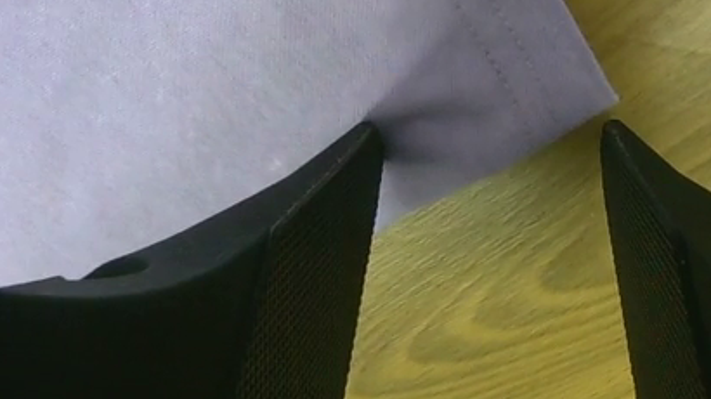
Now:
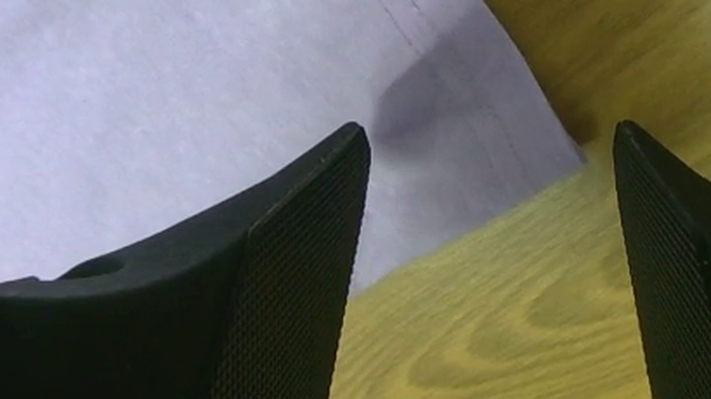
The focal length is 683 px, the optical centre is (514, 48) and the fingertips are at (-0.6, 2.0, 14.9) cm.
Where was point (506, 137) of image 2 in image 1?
[534, 71]
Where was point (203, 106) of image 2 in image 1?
[187, 48]
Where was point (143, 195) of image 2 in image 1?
[111, 153]
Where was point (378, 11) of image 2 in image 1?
out of view
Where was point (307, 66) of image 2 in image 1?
out of view
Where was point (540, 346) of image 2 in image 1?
[550, 312]
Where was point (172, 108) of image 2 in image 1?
[150, 51]
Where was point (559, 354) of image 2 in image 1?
[570, 320]
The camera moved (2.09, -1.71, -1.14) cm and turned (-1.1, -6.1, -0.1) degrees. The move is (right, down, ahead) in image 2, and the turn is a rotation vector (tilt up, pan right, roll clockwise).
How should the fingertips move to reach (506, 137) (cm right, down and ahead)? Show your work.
Same point in image 1: (534, 71)
Lens distortion: small
Without the rotation = (534, 71) rotated by (1.1, 6.1, 0.1) degrees = (607, 58)
Shift in x = 607 − 506 = 101 px
Pixels from centre = 607 − 514 = 93 px
Depth = (focal length × move right − pixels from centre × move ahead) ÷ shift = (683 × 2.09 − 93 × (-1.14)) ÷ 101 = (1427.47 − (-106.02)) ÷ 101 = 1533.49 ÷ 101 = 15.2 cm
Right of the camera = (x − centre x) × depth ÷ focal length = (506 − 514) × 15.2 ÷ 683 = -0.2 cm
Down from the camera = (y − centre y) × depth ÷ focal length = (137 − 48) × 15.2 ÷ 683 = 2.0 cm
From the fingertips = (right, down, depth) − fingertips = (-0.2, 2.0, 15.2) − (-0.6, 2.0, 14.9) = (0.4, 0.0, 0.3) cm
Between the fingers? yes
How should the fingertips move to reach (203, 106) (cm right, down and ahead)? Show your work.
Same point in image 1: (187, 48)
Lens distortion: small
Without the rotation = (187, 48) rotated by (1.1, 6.1, 0.1) degrees = (272, 35)
Shift in y = 35 − 106 = -71 px
Pixels from centre = 35 − 48 = -13 px
Depth = (focal length × move down − pixels from centre × move ahead) ÷ shift = (683 × (-1.71) − (-13) × (-1.14)) ÷ (-71) = (-1167.93 − 14.82) ÷ (-71) = -1182.75 ÷ (-71) = 16.7 cm
Right of the camera = (x − centre x) × depth ÷ focal length = (203 − 514) × 16.7 ÷ 683 = -7.6 cm
Down from the camera = (y − centre y) × depth ÷ focal length = (106 − 48) × 16.7 ÷ 683 = 1.4 cm
From the fingertips = (right, down, depth) − fingertips = (-7.6, 1.4, 16.7) − (-0.6, 2.0, 14.9) = (-7.0, -0.6, 1.8) cm
Between the fingers? no
